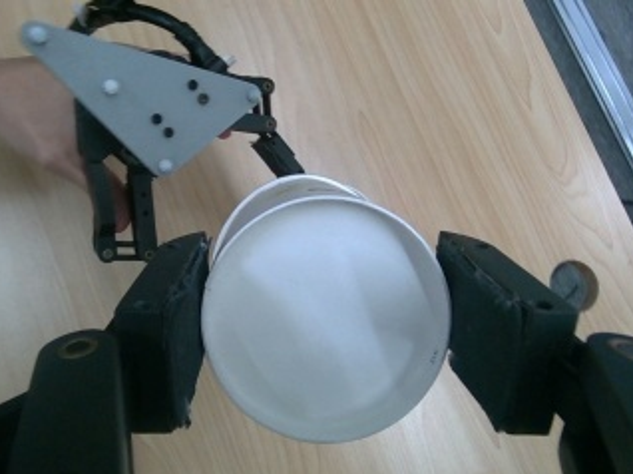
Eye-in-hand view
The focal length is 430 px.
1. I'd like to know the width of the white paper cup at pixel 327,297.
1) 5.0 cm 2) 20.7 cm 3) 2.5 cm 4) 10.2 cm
1) 5.0 cm
